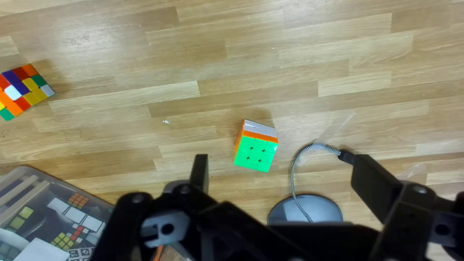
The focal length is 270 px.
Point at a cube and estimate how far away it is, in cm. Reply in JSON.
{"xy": [256, 144], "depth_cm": 39.2}
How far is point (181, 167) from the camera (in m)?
0.484
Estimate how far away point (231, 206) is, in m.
0.098
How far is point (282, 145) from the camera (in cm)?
45.4
